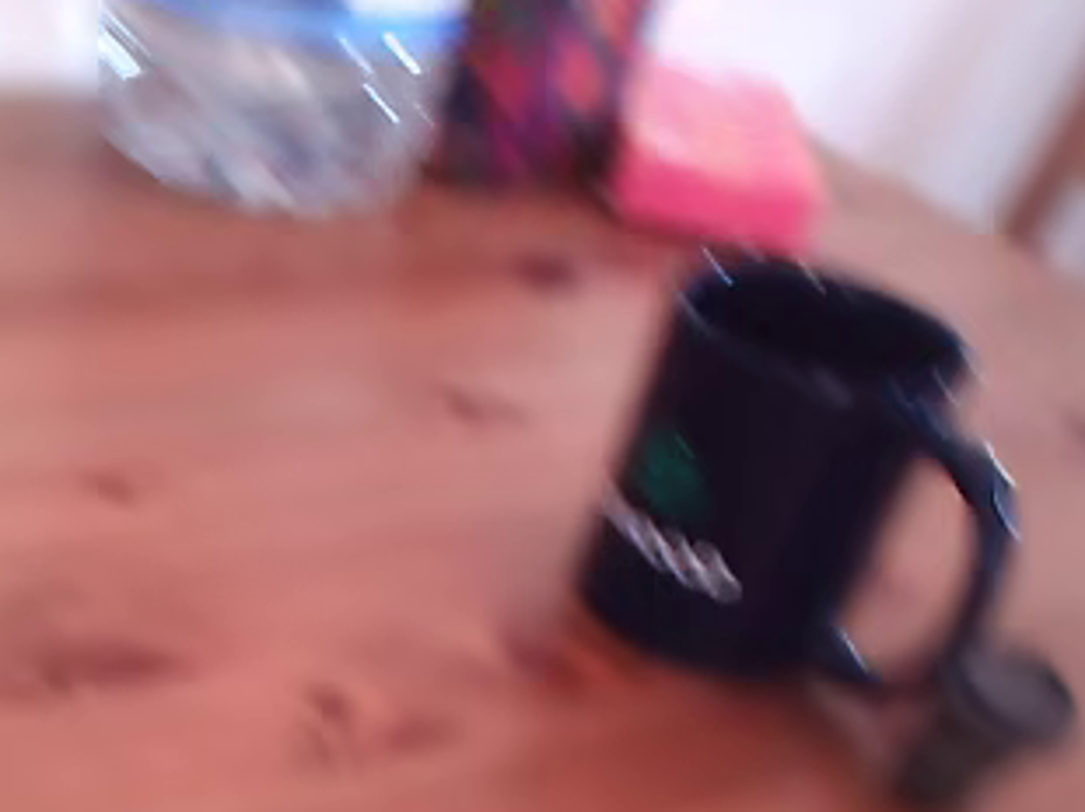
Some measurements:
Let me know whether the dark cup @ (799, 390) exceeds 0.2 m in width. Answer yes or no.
no
